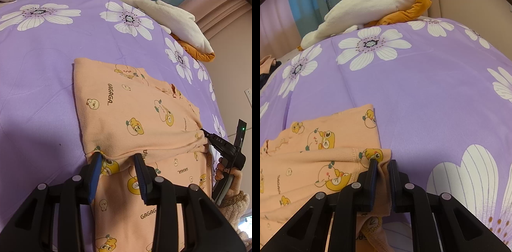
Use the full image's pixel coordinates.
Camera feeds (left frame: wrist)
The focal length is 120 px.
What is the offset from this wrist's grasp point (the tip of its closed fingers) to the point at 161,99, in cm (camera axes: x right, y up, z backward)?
(6.9, 8.1, -6.7)

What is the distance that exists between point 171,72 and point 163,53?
10.2 cm

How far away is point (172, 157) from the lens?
168 millimetres

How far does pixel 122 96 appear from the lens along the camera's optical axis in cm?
13.7

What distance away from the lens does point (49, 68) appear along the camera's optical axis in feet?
0.361

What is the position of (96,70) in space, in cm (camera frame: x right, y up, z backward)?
(-3.6, 7.0, -13.4)

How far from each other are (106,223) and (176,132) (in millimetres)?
163

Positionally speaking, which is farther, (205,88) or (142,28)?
(205,88)

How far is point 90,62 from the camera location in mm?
135

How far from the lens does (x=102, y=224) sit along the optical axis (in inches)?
3.10

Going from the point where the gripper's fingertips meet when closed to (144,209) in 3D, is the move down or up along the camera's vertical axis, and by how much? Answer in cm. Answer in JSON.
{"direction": "down", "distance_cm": 5.7}

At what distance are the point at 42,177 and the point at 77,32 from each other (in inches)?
9.88

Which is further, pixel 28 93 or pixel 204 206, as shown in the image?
pixel 28 93

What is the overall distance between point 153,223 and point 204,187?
0.169m

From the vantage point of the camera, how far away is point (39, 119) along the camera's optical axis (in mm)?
87

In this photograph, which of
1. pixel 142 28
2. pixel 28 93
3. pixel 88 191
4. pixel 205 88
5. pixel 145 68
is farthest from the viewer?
pixel 205 88

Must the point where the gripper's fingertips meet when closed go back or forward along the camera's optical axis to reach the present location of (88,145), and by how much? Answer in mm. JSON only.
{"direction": "back", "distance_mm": 26}

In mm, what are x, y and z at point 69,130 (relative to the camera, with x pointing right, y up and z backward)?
(-53, -4, -102)

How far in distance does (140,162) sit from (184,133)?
0.131m

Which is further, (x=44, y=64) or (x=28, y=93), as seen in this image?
(x=44, y=64)

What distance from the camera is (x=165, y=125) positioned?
17.2 centimetres

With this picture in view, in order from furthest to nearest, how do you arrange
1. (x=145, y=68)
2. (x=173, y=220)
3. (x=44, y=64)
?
(x=145, y=68) > (x=44, y=64) > (x=173, y=220)

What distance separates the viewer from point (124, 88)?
0.148 meters

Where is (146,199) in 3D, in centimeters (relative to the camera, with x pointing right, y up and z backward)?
(1.4, -4.7, -6.5)

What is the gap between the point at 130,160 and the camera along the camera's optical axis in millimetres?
117

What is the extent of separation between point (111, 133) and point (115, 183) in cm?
5.0

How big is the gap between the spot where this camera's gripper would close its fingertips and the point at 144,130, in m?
0.043
